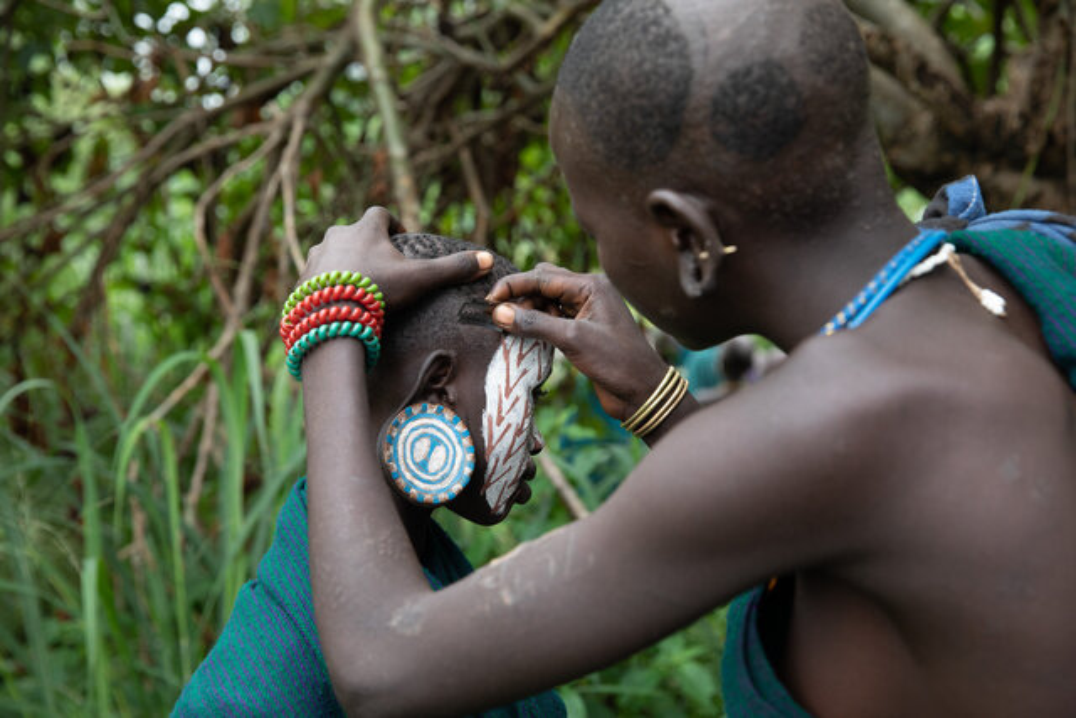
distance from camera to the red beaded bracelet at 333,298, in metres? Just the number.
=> 1.163
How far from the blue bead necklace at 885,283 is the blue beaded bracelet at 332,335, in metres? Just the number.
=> 0.374
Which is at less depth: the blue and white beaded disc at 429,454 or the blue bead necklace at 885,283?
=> blue bead necklace
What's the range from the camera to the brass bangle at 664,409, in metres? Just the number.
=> 1.293
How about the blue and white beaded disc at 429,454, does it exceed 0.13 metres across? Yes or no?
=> No.
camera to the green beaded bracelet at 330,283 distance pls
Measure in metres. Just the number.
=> 1.166
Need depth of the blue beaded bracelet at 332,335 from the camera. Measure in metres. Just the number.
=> 1.158
